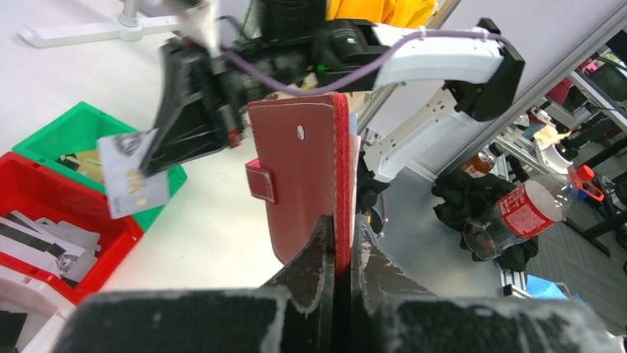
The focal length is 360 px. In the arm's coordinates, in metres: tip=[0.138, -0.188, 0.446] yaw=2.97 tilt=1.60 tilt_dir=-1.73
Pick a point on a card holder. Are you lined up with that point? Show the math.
Card holder: at (302, 173)
Where the gripper would land, going straight down: below the picture
Gap right in the picture ≈ -0.019 m
Gap up in the picture ≈ 0.018 m
Picture right, in the arm's axes = (cos(yaw), sin(yaw)) = (cos(2.97), sin(2.97)) = (-0.985, 0.171)
Picture up, in the arm's axes = (-sin(yaw), cos(yaw)) = (-0.171, -0.985)
Move = gap right × picture right + gap up × picture up = -0.019 × (-0.985, 0.171) + 0.018 × (-0.171, -0.985) = (0.016, -0.021) m
New position = tip + move = (0.138, -0.188) + (0.016, -0.021) = (0.154, -0.209) m
Distance to move = √(0.016² + (-0.021)²) = 0.026 m
Lined up (within 0.02 m)? 0.026 ≥ 0.02, so no
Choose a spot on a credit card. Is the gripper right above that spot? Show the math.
Credit card: at (132, 183)
Where the gripper would land, going straight down: below the picture
Gap right in the picture ≈ -0.117 m
Gap up in the picture ≈ 0.132 m
Picture right, in the arm's axes = (cos(yaw), sin(yaw)) = (cos(2.97), sin(2.97)) = (-0.985, 0.171)
Picture up, in the arm's axes = (-sin(yaw), cos(yaw)) = (-0.171, -0.985)
Move = gap right × picture right + gap up × picture up = -0.117 × (-0.985, 0.171) + 0.132 × (-0.171, -0.985) = (0.093, -0.150) m
New position = tip + move = (0.138, -0.188) + (0.093, -0.150) = (0.231, -0.338) m
Distance to move = √(0.093² + (-0.150)²) = 0.176 m
Lined up (within 0.02 m)? 0.176 ≥ 0.02, so no
